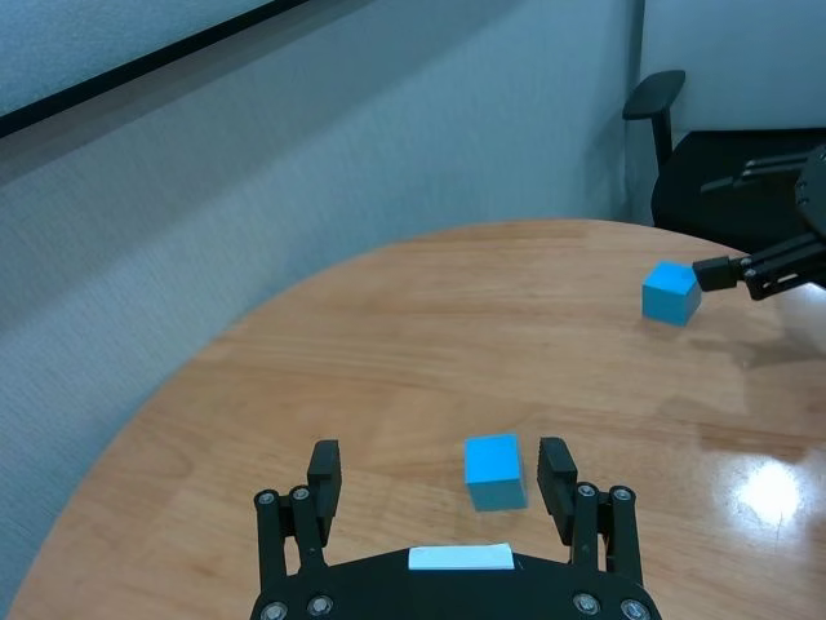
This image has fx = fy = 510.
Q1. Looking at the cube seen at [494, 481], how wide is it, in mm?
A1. 32

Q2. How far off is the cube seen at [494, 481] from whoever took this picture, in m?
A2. 0.275

